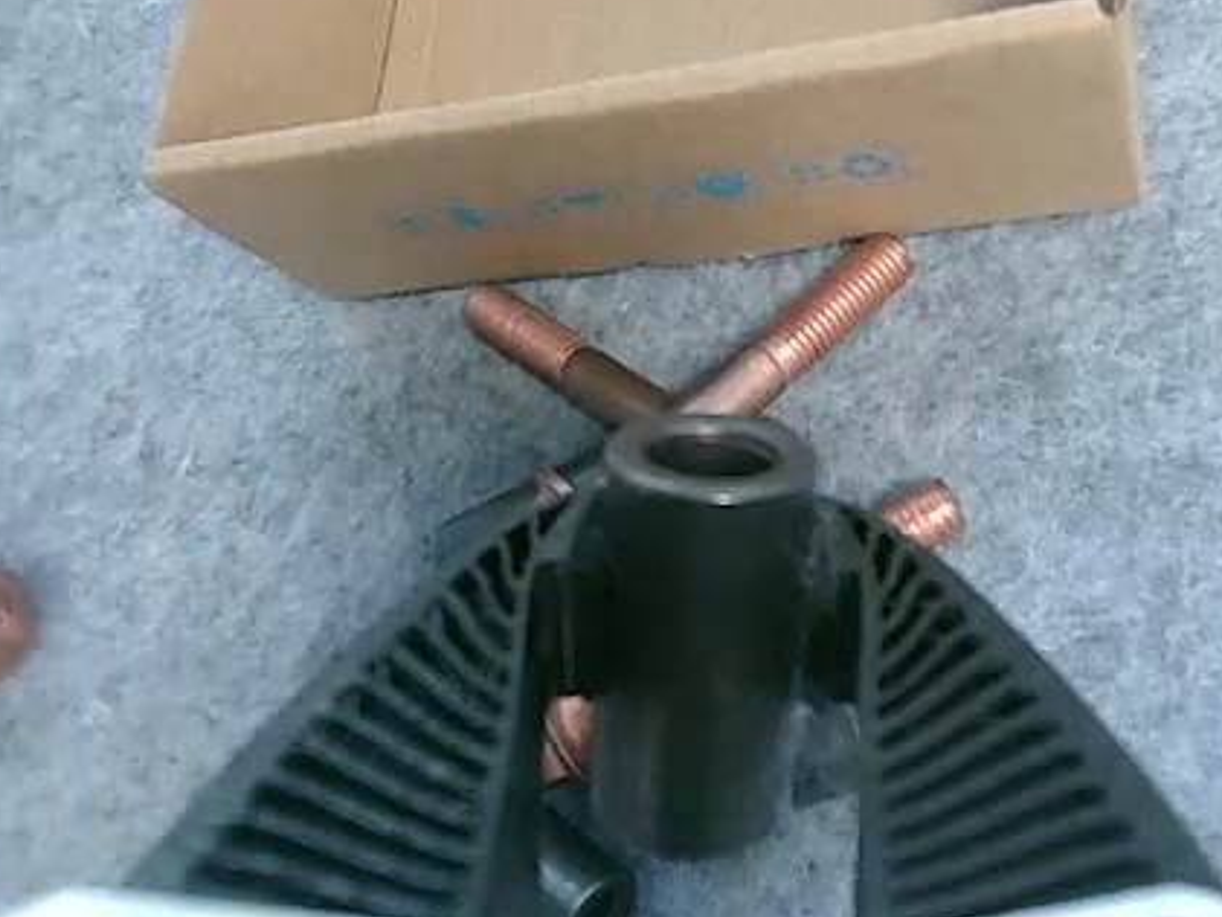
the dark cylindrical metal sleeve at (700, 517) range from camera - 10.9cm.
